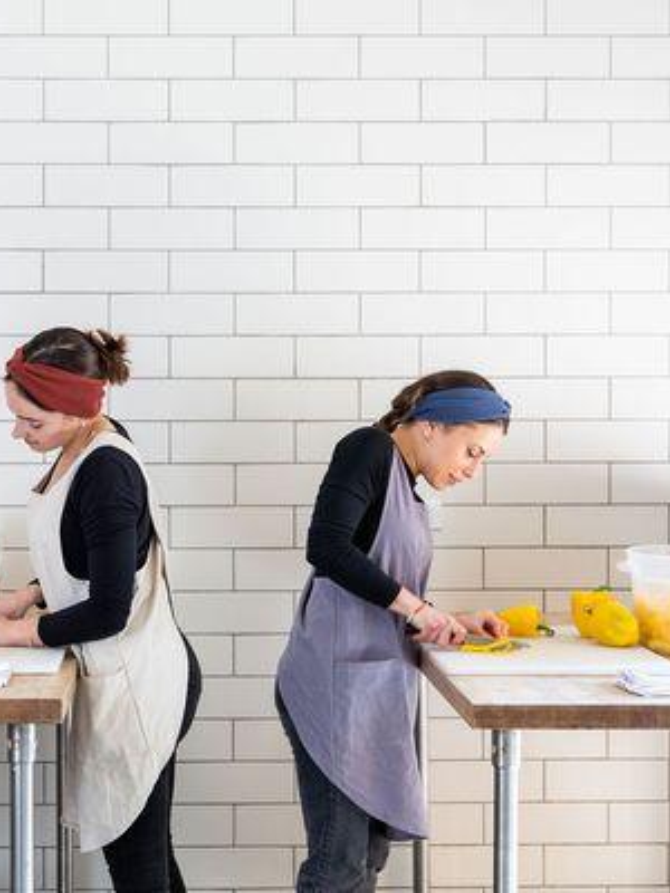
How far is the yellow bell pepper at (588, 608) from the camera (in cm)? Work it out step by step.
Edge pixels: (589, 589), (589, 638)
True size ≈ 11.8 cm
Size in the image = 638 - 589 = 49 px
Focal length ≈ 1190 px
Depth = focal length * true size / size in the image = 1190 * 11.8 / 49 = 286.6 cm
